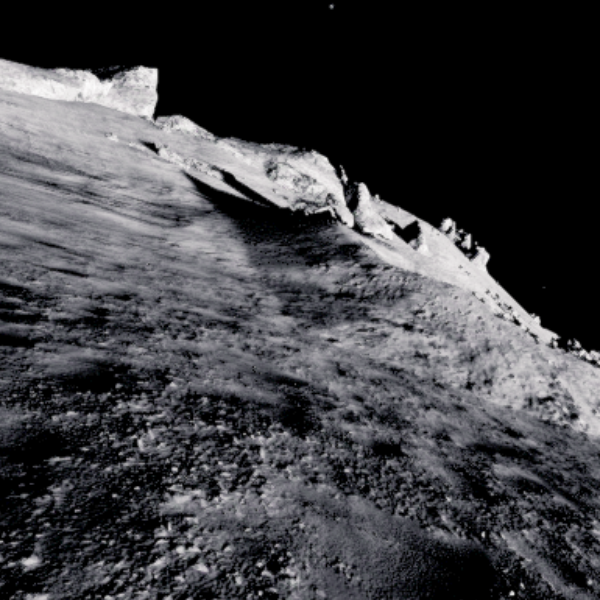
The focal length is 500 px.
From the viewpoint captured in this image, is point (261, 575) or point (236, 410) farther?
point (236, 410)

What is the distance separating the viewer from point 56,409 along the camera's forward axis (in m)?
3.31

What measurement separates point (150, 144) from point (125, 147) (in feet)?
15.1

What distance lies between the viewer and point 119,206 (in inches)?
781

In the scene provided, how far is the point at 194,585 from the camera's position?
2.13 meters

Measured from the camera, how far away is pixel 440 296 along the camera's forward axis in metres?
21.7

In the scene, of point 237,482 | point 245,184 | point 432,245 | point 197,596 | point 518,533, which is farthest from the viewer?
point 432,245

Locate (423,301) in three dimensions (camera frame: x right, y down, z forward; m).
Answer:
(4.89, 0.09, 20.39)

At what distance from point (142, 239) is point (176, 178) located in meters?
19.5

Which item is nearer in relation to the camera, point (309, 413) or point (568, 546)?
point (568, 546)

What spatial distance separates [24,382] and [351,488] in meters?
2.66

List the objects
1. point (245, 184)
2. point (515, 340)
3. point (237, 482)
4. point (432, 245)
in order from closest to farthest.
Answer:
1. point (237, 482)
2. point (515, 340)
3. point (245, 184)
4. point (432, 245)

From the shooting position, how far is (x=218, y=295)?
1188 centimetres

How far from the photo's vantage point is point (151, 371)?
4.95m

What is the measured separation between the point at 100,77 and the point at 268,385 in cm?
5498

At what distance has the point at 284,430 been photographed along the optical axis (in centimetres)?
481

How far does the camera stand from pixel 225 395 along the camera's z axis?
519 cm

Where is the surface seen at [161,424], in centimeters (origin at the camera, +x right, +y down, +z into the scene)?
(-106, 95, 372)

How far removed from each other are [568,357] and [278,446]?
23.0m

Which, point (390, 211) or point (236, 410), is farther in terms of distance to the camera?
point (390, 211)

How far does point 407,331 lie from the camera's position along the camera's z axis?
1616cm

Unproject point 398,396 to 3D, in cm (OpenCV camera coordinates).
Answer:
(181, 181, 941)

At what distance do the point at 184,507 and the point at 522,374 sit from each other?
54.0 feet
